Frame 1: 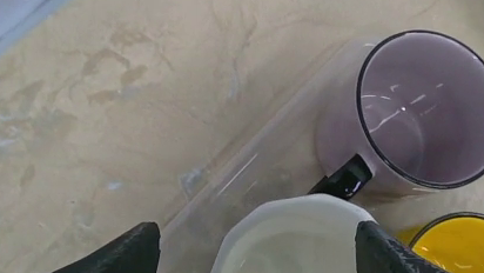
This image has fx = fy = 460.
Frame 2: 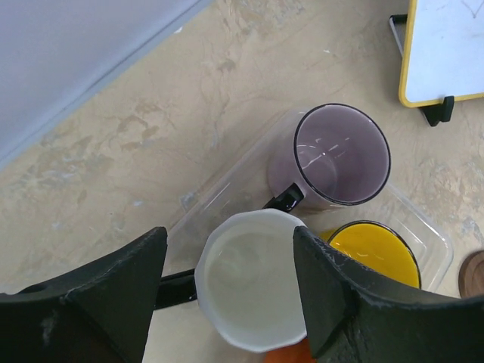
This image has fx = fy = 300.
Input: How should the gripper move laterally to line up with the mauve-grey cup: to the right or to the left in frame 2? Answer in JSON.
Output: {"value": "right"}
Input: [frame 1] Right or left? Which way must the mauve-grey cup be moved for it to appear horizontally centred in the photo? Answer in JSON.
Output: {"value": "left"}
